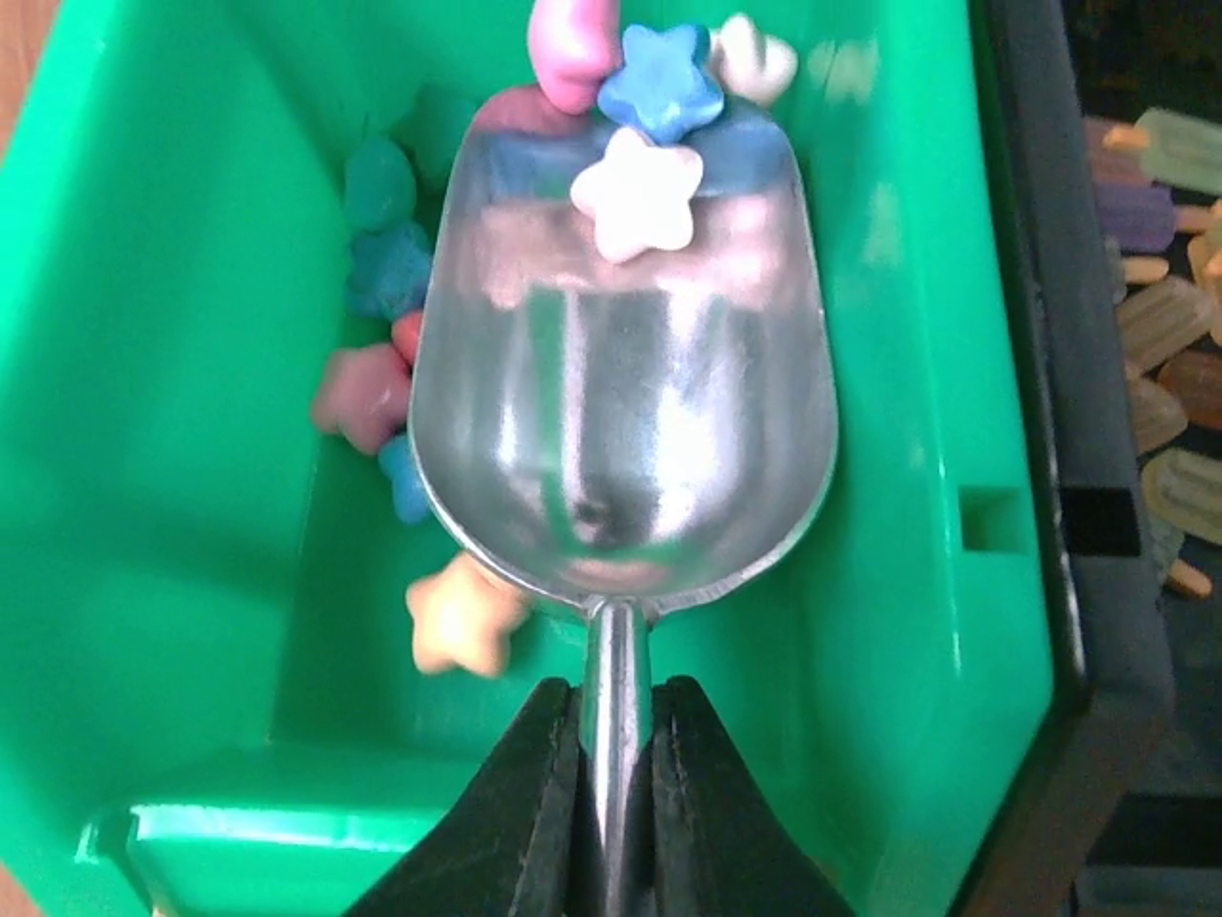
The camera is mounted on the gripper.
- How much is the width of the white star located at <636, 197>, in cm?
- 2.2 cm wide.
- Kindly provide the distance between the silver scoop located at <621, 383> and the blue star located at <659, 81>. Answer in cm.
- It comes to 5.7 cm.
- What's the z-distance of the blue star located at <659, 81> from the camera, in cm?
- 13.4 cm or so.
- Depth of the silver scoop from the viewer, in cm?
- I'd say 12.4 cm.
